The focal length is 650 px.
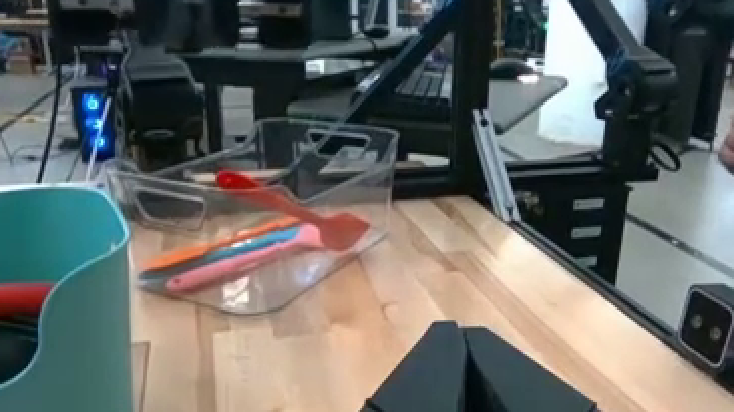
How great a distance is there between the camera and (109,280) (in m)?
0.300

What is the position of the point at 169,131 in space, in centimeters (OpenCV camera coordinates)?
(-20.8, -7.8, 70.9)

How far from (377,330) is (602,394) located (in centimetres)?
16.7

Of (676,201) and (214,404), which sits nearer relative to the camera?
(214,404)

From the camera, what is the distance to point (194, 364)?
43.8 cm

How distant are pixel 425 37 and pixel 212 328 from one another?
448 millimetres

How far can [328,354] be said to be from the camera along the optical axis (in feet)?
1.484

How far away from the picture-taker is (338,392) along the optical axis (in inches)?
16.02

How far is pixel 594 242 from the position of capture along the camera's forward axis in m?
0.868

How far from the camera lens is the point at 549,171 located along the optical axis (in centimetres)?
82.3

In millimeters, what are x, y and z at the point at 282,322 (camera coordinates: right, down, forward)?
(-63, 89, 495)

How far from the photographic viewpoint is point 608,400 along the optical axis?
394mm

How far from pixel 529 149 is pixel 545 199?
8.8 centimetres

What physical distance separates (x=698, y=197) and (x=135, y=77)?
3185 mm

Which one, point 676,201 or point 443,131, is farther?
point 676,201

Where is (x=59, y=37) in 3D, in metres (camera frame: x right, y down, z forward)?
(-0.211, -0.116, 0.464)

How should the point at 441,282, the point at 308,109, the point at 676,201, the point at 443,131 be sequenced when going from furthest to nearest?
the point at 676,201 → the point at 308,109 → the point at 443,131 → the point at 441,282

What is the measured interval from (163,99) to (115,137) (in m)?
0.066

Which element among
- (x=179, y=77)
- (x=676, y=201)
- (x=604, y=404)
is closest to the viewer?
(x=604, y=404)

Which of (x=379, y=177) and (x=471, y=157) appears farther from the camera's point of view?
(x=471, y=157)

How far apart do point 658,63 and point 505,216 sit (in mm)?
292

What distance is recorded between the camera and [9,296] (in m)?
0.340

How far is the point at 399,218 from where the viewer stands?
71.3cm
